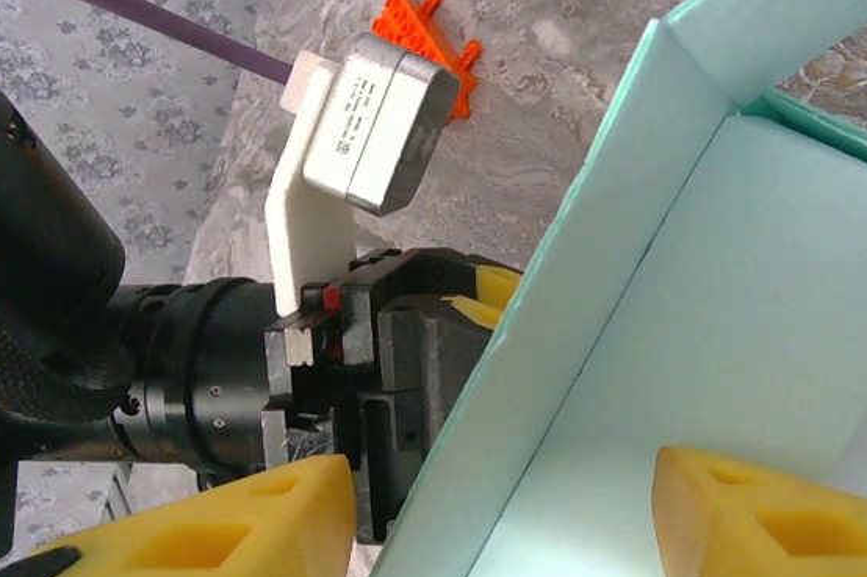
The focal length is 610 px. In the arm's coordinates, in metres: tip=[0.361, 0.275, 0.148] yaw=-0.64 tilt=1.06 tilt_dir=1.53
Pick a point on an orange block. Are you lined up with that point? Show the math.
Orange block: pixel (406, 22)
Going straight down, the gripper lands at: (503, 480)
Gap right in the picture ~ -0.165 m
Gap up in the picture ~ 0.250 m
Picture right, in the arm's axes = (cos(yaw), sin(yaw)) = (cos(-0.64), sin(-0.64)) = (0.802, -0.597)
Picture up, in the arm's axes = (-sin(yaw), cos(yaw)) = (0.597, 0.802)
Move = gap right * picture right + gap up * picture up = -0.165 * (0.802, -0.597) + 0.250 * (0.597, 0.802) = (0.017, 0.299) m
New position = tip + move = (0.361, 0.275) + (0.017, 0.299) = (0.378, 0.574) m
Distance to move = sqrt(0.017**2 + 0.299**2) = 0.299 m
Lined up (within 0.02 m)? 0.299 >= 0.02, so no
